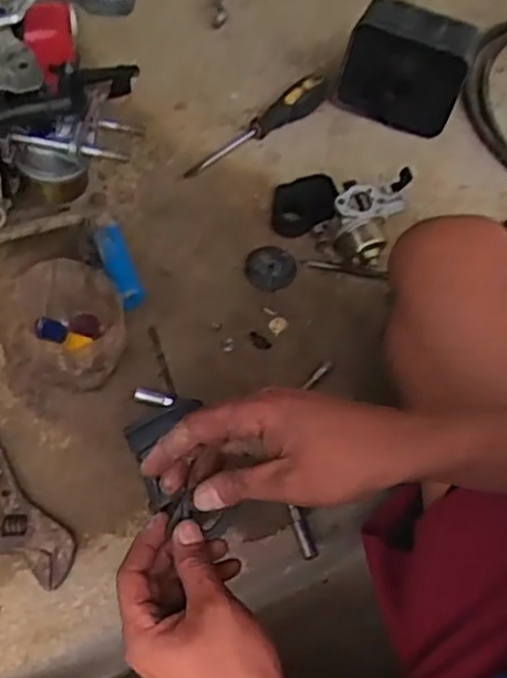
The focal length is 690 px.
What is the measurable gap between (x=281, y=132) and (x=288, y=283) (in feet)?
0.702

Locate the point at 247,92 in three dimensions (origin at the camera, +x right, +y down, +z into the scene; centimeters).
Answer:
(-1.4, -29.4, 93.7)

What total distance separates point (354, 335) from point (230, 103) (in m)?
0.356

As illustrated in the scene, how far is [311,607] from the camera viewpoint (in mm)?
826

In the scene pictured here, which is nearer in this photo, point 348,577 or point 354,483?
point 354,483

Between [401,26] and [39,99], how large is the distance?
567 millimetres

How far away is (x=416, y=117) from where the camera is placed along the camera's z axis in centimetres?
95.0

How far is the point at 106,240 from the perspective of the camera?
673 mm

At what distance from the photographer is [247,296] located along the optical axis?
0.759 m

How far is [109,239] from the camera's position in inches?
26.42

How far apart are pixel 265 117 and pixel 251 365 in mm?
336

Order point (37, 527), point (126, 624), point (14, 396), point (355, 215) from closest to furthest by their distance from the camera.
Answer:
point (126, 624) → point (37, 527) → point (14, 396) → point (355, 215)

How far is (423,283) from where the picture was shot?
58.1 centimetres

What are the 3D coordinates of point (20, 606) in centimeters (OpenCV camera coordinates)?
(-19.8, 22.6, 53.6)

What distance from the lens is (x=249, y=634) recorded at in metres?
0.368

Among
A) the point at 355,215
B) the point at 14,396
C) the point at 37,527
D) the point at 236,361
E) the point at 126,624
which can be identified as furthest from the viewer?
the point at 355,215

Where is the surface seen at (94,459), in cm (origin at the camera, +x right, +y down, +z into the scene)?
(-14.9, 11.2, 62.4)

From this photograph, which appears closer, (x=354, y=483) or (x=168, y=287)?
(x=354, y=483)

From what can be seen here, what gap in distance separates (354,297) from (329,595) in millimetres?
361

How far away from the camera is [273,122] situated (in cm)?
89.5

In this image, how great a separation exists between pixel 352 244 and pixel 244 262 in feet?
0.381

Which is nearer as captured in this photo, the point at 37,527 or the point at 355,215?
the point at 37,527

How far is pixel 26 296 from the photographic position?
0.634m
